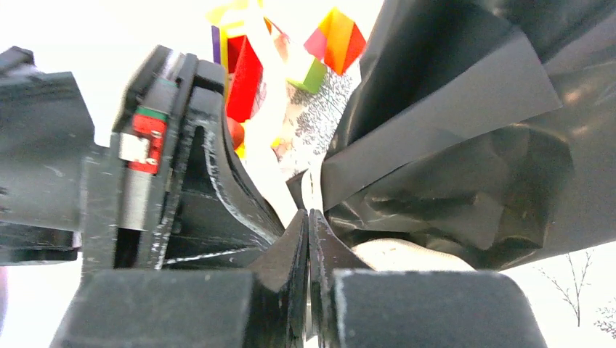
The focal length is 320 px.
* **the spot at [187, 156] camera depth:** 10.6 centimeters
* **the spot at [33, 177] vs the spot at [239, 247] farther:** the spot at [239, 247]
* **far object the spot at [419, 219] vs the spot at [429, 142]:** the spot at [419, 219]
